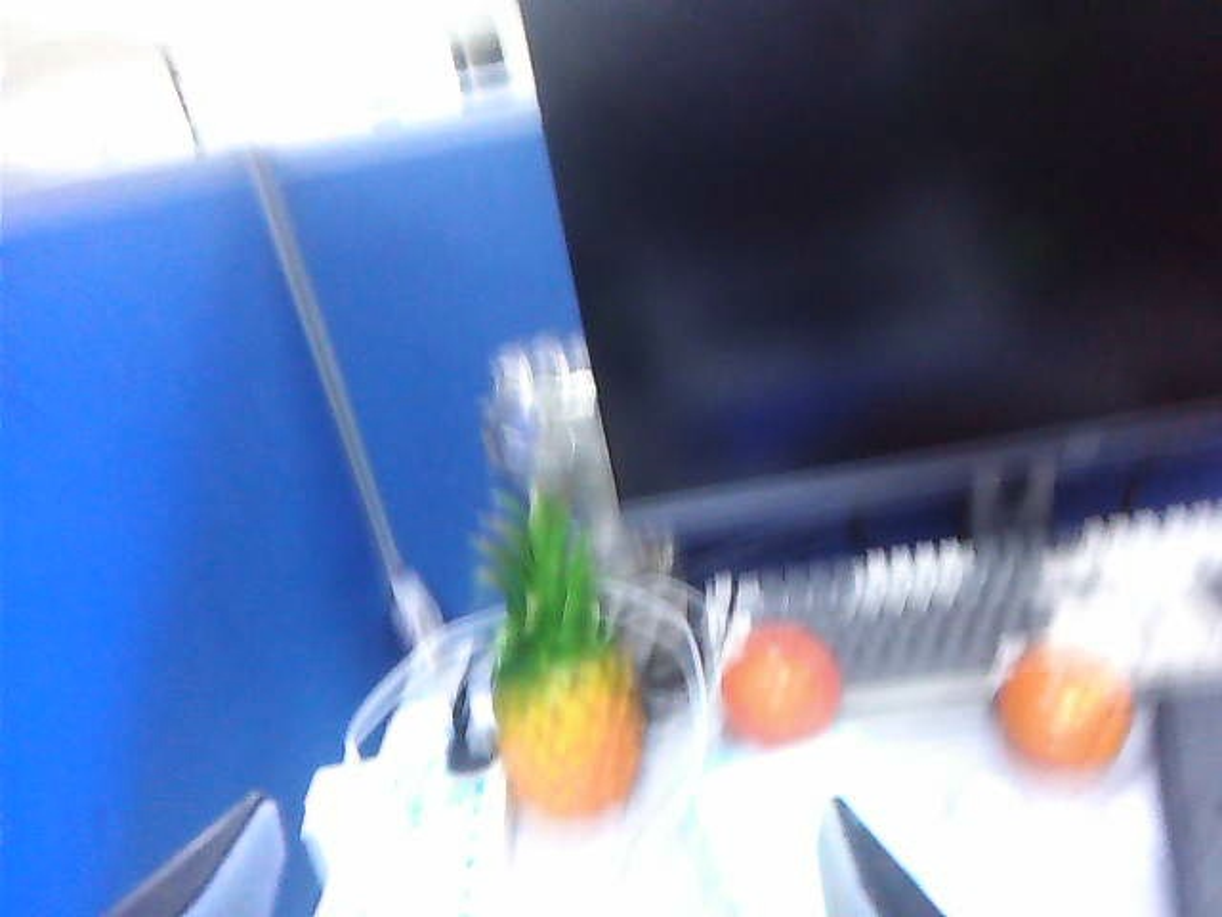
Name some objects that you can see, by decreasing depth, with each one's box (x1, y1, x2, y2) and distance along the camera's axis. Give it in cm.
1. orange fruit: [722, 623, 842, 745], 55.3 cm
2. toy pineapple: [489, 495, 643, 818], 54.8 cm
3. orange fruit: [997, 644, 1134, 772], 52.9 cm
4. black monitor: [523, 0, 1222, 523], 52.4 cm
5. blue partition panel: [0, 117, 577, 915], 49.8 cm

